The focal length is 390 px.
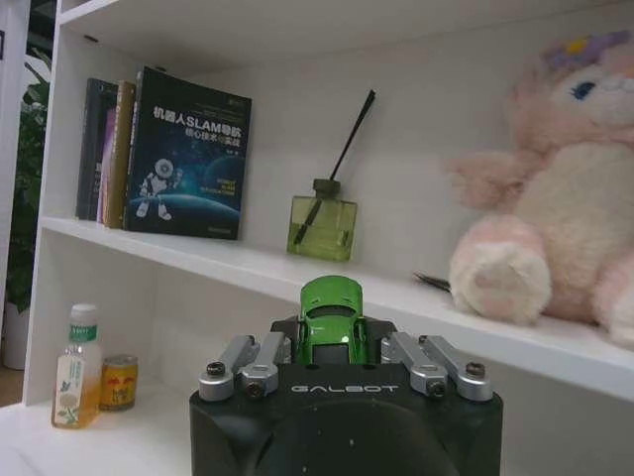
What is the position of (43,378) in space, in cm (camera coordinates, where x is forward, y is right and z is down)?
(70.9, -49.7, 25.1)

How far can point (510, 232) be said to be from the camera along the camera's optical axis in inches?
11.70

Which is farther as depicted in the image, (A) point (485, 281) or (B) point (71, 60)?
(B) point (71, 60)

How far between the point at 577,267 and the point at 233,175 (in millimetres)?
538

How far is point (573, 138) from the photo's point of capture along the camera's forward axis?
34.0 cm

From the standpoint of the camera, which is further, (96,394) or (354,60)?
(96,394)

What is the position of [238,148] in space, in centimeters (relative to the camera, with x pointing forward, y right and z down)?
(69.0, -13.2, -16.8)

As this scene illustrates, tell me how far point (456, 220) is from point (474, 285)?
23.1cm

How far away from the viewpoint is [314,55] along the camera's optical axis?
621 millimetres

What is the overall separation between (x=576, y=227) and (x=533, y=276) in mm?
88

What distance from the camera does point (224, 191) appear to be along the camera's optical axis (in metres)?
0.68

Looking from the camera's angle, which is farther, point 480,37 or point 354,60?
point 354,60

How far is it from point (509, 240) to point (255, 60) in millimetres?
567

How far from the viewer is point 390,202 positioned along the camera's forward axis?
55.0 centimetres

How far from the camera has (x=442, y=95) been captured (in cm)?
50.8

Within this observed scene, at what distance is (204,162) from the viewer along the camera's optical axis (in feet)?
2.17

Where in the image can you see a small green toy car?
(332,319)

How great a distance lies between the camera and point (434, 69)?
0.51 meters
